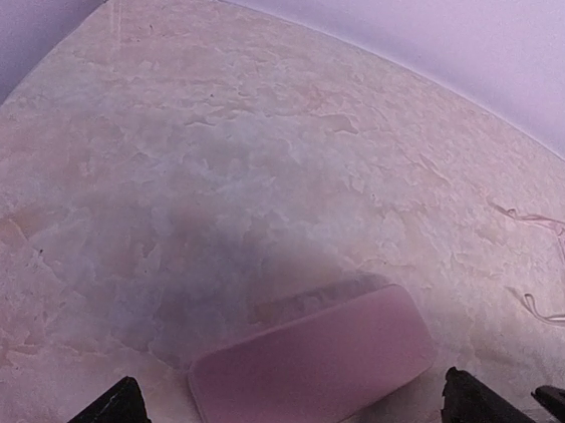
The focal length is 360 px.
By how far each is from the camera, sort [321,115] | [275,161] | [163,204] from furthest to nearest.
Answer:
[321,115] > [275,161] > [163,204]

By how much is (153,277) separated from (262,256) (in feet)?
0.264

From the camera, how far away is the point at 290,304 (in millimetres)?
245

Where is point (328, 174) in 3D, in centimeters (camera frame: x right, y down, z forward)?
(4.2, -3.3, 32.1)

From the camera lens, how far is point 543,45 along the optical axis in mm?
409

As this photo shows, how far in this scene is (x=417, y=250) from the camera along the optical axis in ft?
1.006

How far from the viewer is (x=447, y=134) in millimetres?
427

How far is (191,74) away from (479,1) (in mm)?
405

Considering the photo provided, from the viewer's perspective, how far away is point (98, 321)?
0.198 meters

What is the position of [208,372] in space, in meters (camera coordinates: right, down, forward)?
(-0.040, 0.086, 0.174)

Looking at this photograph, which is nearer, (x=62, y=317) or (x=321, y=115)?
(x=62, y=317)

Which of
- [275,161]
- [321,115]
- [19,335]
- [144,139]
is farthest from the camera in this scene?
[321,115]

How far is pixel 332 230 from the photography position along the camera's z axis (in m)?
0.289

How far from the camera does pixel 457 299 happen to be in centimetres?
29.1

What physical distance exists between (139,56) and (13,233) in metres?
0.226

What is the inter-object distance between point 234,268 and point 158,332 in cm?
7.0

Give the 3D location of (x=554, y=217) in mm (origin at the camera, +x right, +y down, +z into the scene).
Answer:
(415, 5, 431)

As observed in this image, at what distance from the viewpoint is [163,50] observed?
35.0cm

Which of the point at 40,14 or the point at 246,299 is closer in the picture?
the point at 246,299

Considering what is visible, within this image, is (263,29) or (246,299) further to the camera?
(263,29)

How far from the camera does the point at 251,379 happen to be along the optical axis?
7.04 inches

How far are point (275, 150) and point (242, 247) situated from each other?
0.336 feet

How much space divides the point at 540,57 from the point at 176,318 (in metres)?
0.619
